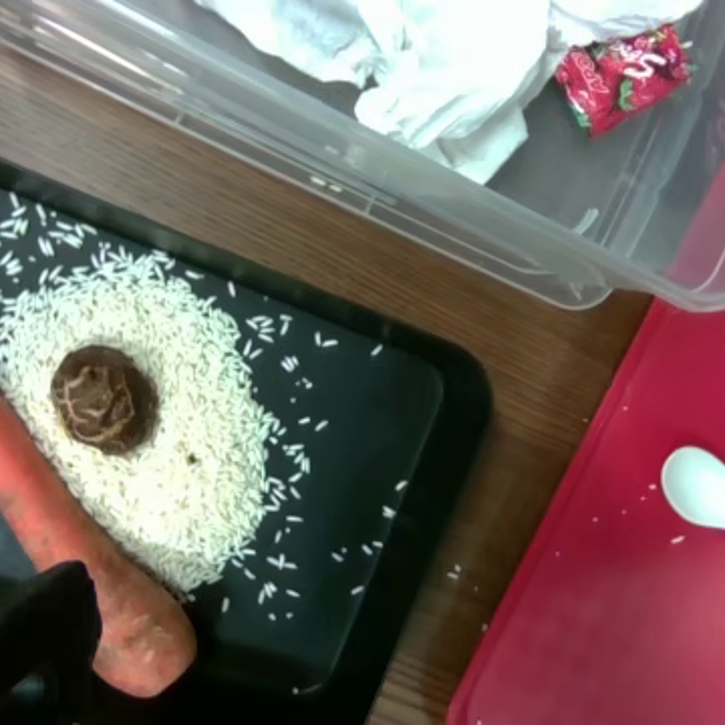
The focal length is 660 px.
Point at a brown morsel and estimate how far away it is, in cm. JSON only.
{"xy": [103, 391], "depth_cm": 24.4}
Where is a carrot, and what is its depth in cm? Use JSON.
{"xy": [148, 635], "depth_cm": 25.0}
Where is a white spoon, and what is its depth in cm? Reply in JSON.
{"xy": [697, 482], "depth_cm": 32.7}
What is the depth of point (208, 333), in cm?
27.5
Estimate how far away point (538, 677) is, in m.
0.323
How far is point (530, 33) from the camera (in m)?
0.251
